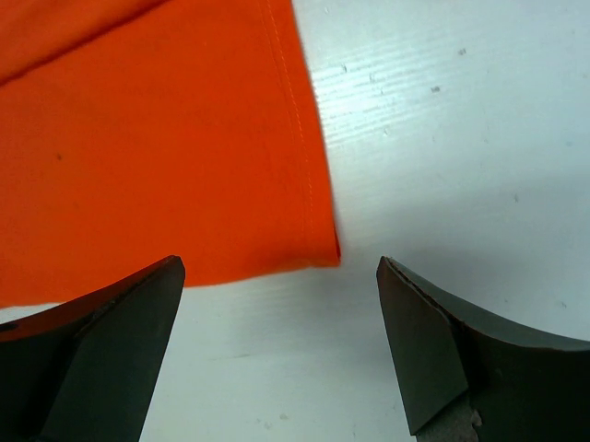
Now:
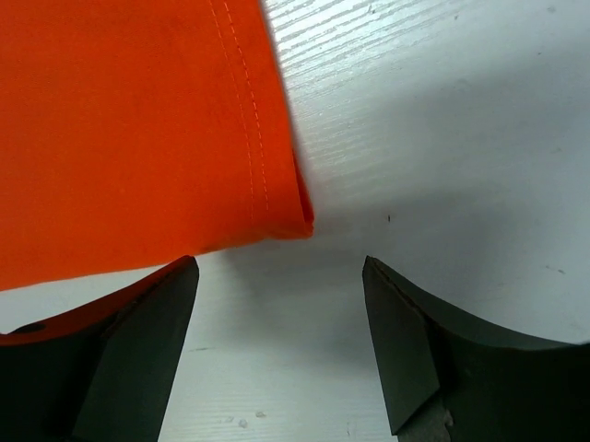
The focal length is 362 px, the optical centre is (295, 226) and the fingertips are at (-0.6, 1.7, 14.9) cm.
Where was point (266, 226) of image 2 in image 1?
[308, 257]
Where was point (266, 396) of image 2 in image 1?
[292, 400]
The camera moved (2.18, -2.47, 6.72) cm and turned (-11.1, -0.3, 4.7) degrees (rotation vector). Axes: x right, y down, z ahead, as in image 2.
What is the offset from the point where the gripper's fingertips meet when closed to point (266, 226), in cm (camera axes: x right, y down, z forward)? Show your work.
In image 1: (308, 257)
Lens distortion: small
Corrected for the turn = (308, 257) rotated by (11.1, 0.3, -4.7) degrees = (310, 185)
Shift in x = 310 - 266 = 44 px
Pixels from centre = 310 - 295 = 15 px
Depth = (focal length × move right - pixels from centre × move ahead) / shift = (362 × 2.18 - 15 × 6.72) / 44 = (789.16 - 100.8) / 44 = 688.36 / 44 = 15.6 cm
Right of the camera = (x - centre x) × depth / focal length = (266 - 295) × 15.6 / 362 = -1.2 cm
Down from the camera = (y - centre y) × depth / focal length = (226 - 226) × 15.6 / 362 = 0.0 cm
Offset = (right, down, depth) - fingertips = (-1.2, 0.0, 15.6) - (-0.6, 1.7, 14.9) = (-0.6, -1.7, 0.7) cm
Is that point where the fingertips would close? no
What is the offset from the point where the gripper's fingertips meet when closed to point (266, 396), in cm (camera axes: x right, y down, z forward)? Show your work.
In image 1: (292, 400)
Lens distortion: small
Corrected for the turn = (292, 400) rotated by (11.1, 0.3, -4.7) degrees = (305, 320)
Shift in y = 320 - 396 = -76 px
Pixels from centre = 320 - 226 = 94 px
Depth = (focal length × move down - pixels from centre × move ahead) / shift = (362 × (-2.47) - 94 × 6.72) / (-76) = (-894.14 - 631.68) / (-76) = -1525.82 / (-76) = 20.1 cm
Right of the camera = (x - centre x) × depth / focal length = (266 - 295) × 20.1 / 362 = -1.6 cm
Down from the camera = (y - centre y) × depth / focal length = (396 - 226) × 20.1 / 362 = 9.4 cm
Offset = (right, down, depth) - fingertips = (-1.6, 9.4, 20.1) - (-0.6, 1.7, 14.9) = (-1.0, 7.7, 5.2) cm
Is that point where the fingertips would close? no
